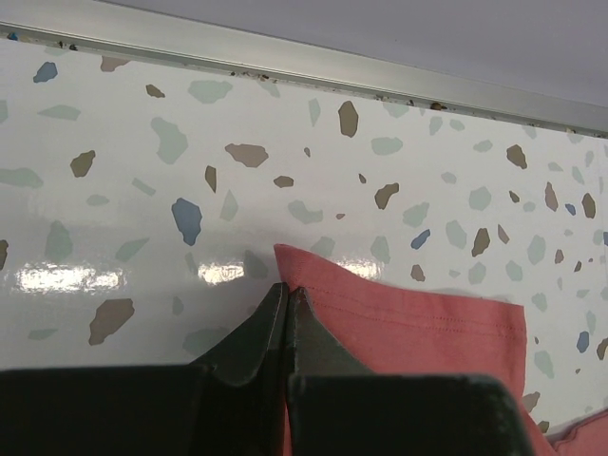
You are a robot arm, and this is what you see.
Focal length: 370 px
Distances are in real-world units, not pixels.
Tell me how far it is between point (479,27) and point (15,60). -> Roughly 22.6 centimetres
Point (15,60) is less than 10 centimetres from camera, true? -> No
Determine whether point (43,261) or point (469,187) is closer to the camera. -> Point (43,261)
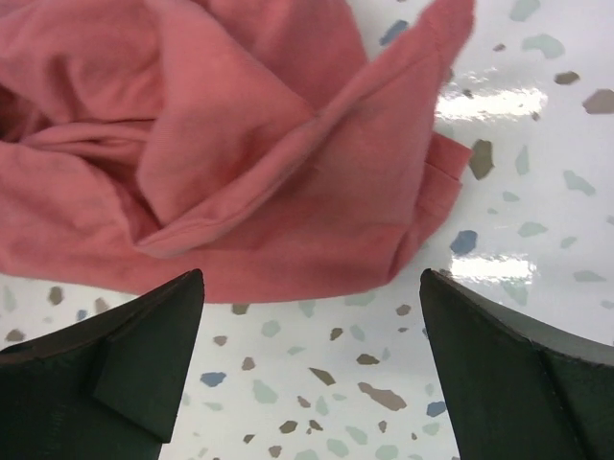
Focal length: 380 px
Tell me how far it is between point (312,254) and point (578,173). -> Roughly 14.2 centimetres
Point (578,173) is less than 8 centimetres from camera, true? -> No
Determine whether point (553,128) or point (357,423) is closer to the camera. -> Point (553,128)
